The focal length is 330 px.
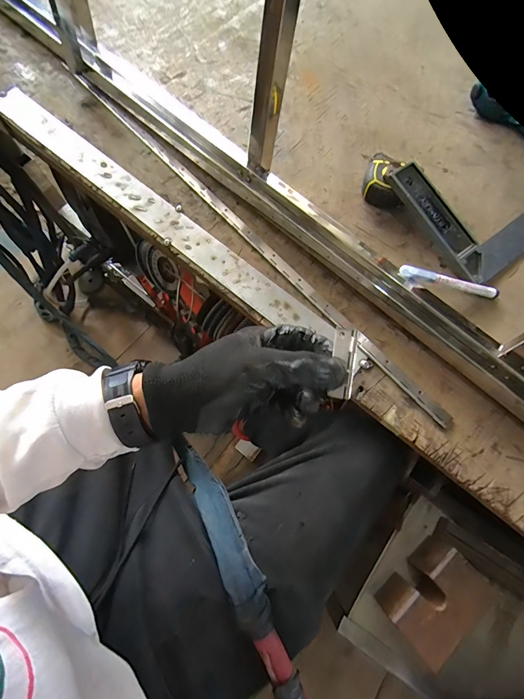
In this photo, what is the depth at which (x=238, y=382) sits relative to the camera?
0.778 feet

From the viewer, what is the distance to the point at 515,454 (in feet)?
1.209

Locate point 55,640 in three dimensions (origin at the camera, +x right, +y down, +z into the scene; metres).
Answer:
(-0.146, 0.205, 0.236)

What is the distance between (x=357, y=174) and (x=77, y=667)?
64.8cm

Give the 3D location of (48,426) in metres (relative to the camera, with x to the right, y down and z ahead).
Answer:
(-0.145, 0.052, 0.227)

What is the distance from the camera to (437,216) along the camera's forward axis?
0.447 metres

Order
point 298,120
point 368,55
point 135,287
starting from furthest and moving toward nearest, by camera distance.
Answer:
point 135,287 > point 368,55 > point 298,120

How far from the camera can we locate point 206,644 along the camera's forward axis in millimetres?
306

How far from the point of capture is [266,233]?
18.29 inches

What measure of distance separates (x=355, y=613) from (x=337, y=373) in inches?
14.18

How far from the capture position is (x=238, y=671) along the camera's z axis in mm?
305

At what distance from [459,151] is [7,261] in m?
1.225

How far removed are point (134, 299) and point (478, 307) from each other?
1.118 meters

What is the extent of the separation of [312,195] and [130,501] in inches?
19.35

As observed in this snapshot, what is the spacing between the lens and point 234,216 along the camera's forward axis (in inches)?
18.67

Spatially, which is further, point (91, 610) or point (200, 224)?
point (200, 224)

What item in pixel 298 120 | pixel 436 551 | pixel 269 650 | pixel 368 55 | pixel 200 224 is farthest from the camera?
pixel 368 55

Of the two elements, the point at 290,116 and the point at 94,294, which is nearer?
the point at 290,116

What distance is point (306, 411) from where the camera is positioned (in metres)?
0.268

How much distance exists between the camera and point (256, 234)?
46.4cm

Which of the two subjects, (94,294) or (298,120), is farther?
(94,294)

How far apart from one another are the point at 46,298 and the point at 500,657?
1378mm

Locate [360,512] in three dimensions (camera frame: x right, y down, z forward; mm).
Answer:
(111, 183, 377)
